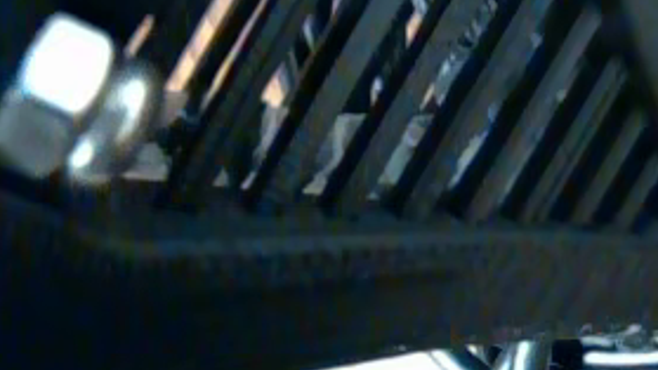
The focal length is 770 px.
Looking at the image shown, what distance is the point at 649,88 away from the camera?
0.159ft

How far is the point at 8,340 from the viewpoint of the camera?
0.133 ft

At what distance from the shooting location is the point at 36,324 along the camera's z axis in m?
0.041

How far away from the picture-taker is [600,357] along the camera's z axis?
0.293ft

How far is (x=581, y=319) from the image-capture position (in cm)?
5.6

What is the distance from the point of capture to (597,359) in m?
0.089
